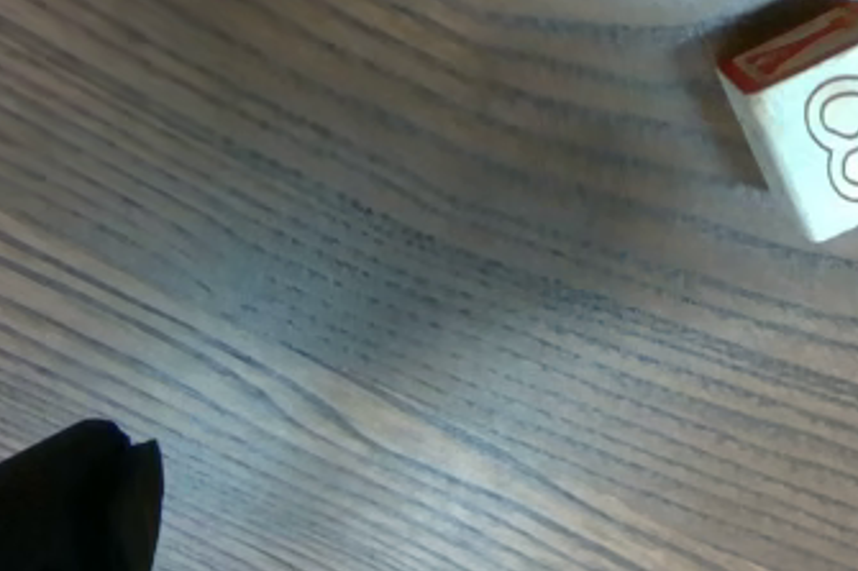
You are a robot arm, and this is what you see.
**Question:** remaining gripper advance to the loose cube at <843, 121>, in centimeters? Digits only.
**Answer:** 6.0

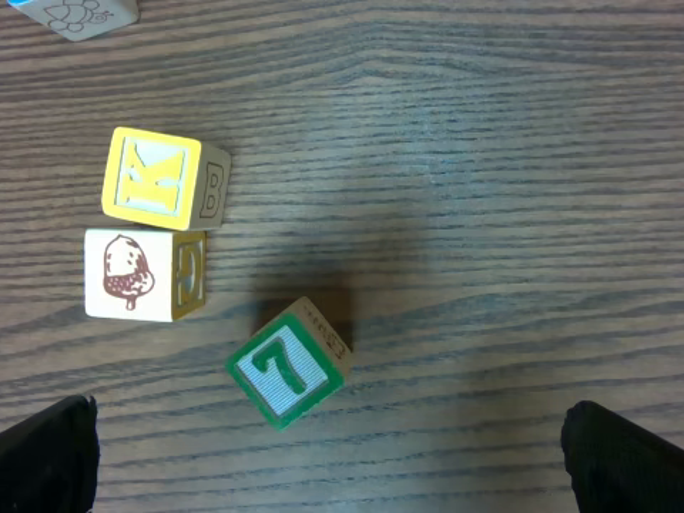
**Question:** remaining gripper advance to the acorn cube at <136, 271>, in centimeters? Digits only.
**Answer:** 6.2

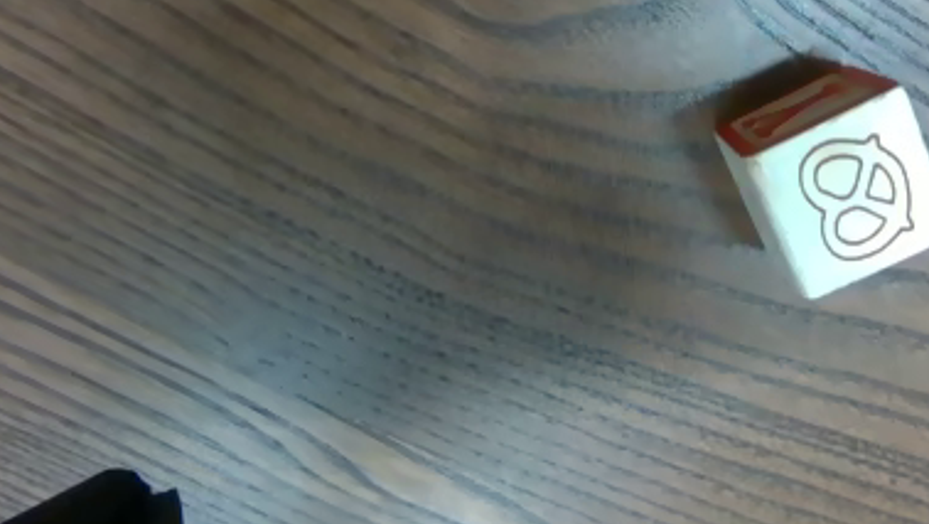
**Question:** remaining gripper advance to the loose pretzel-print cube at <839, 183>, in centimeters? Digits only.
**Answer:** 5.9

